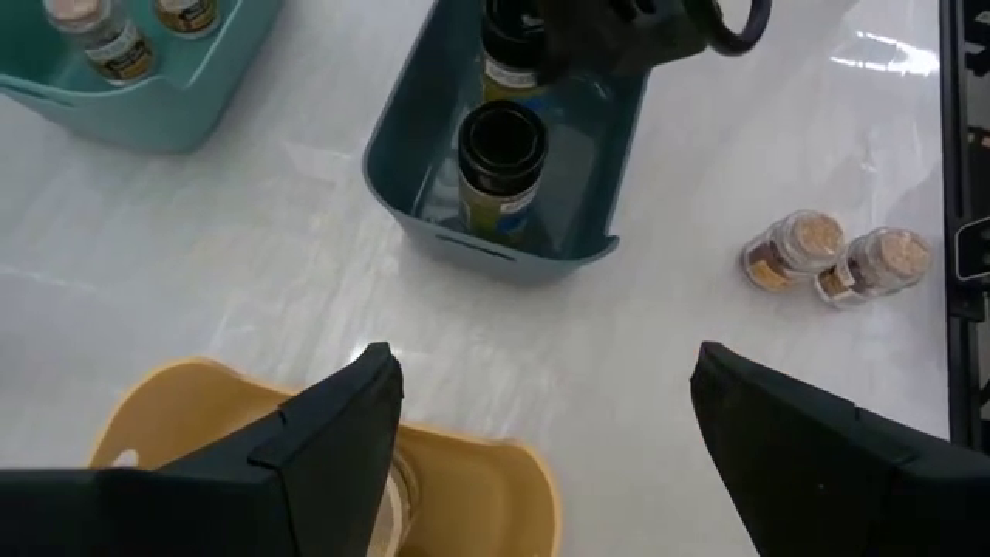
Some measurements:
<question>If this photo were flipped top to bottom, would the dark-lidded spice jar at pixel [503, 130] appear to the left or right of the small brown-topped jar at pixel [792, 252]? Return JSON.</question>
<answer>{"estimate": "left"}</answer>
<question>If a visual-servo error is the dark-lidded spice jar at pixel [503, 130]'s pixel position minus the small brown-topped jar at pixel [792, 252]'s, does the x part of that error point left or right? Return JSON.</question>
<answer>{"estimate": "left"}</answer>
